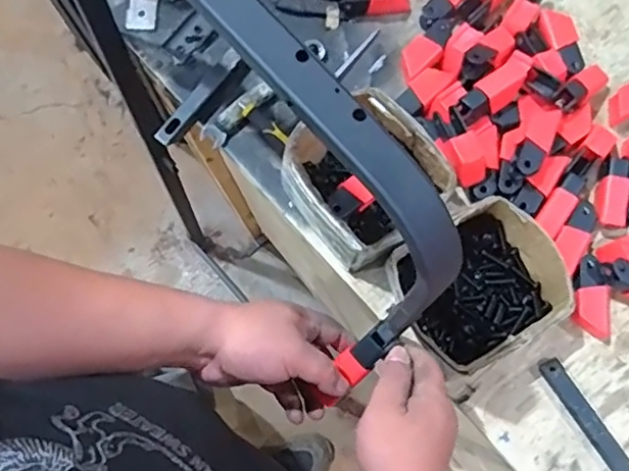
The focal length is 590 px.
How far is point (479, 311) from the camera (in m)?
0.563
